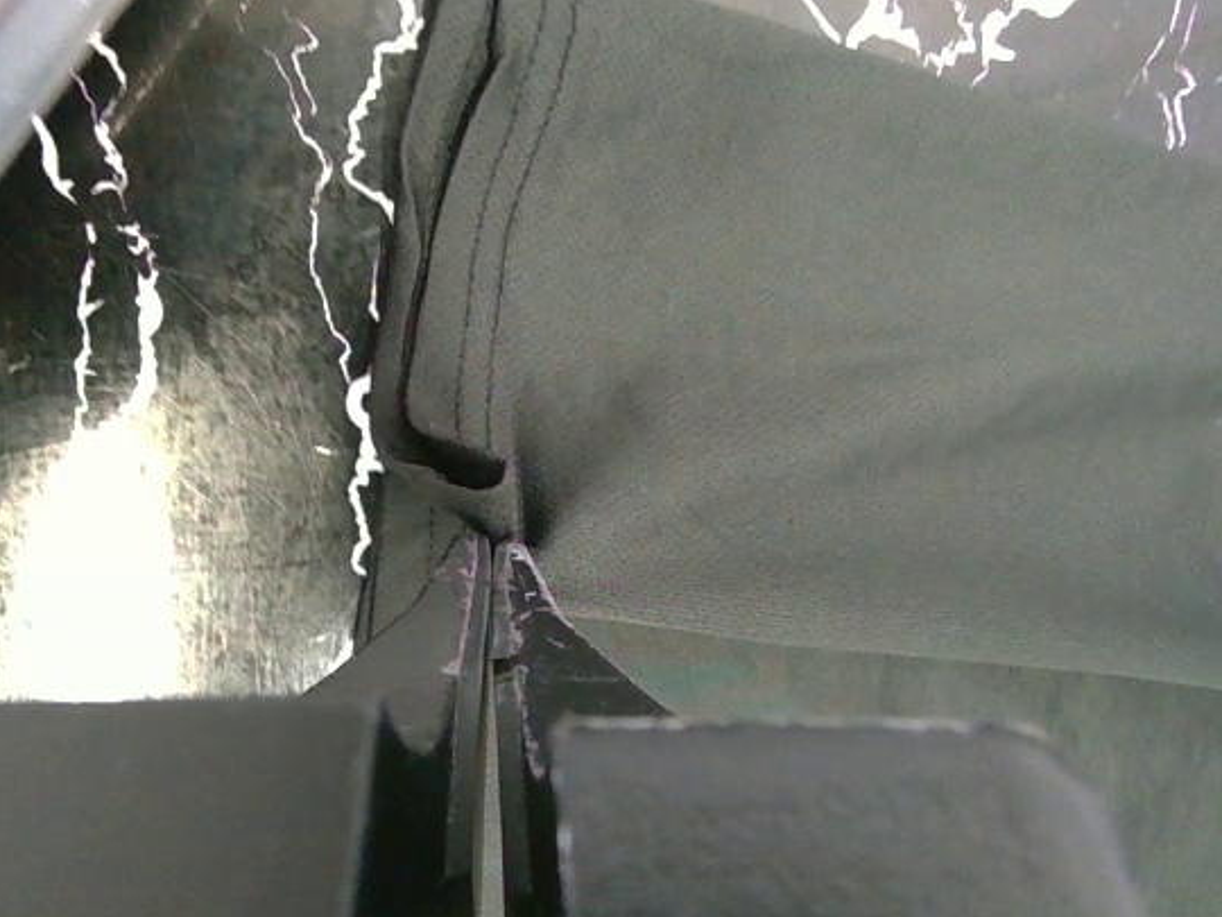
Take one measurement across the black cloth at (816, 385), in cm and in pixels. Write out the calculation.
Actual size ~ 12.4 cm
Endpoints: (785, 642), (858, 55)
Apparent size = sqrt((858 - 785)**2 + (642 - 55)**2) = 592 px
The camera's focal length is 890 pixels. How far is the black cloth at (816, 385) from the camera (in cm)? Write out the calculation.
Depth = focal length * actual size / apparent size = 890 * 12.4 / 592 = 18.6 cm
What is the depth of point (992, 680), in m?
0.220
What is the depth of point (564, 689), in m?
0.087
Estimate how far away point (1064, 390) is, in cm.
20.1
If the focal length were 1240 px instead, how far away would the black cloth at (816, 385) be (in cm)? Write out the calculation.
Depth = focal length * actual size / apparent size = 1240 * 12.4 / 592 = 26.0 cm
